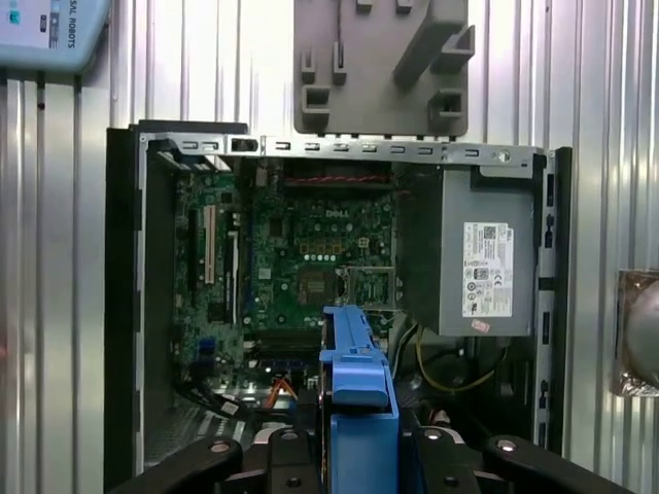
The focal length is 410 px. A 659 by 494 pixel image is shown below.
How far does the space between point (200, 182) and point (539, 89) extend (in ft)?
1.402

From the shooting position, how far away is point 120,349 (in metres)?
0.301

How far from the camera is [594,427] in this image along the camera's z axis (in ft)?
1.695

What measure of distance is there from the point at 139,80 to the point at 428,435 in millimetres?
496

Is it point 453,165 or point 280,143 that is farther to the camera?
point 453,165

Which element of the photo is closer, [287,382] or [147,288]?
[147,288]

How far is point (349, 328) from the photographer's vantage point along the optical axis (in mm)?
212

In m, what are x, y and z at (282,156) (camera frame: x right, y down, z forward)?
(-0.033, -0.071, 0.306)

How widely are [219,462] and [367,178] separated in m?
0.254

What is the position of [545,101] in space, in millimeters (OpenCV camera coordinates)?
(272, -188, 505)

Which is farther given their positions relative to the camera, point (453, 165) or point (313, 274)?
point (313, 274)

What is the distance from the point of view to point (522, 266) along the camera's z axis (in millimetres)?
337

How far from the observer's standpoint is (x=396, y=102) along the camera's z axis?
48.3cm

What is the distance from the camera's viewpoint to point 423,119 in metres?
0.486

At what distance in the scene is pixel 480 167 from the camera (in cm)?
32.2

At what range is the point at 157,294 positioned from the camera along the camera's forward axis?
0.373 meters

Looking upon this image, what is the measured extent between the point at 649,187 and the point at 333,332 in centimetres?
52.0

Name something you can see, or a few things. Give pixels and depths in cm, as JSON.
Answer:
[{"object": "grey metal power supply box", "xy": [484, 258], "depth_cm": 33.6}]
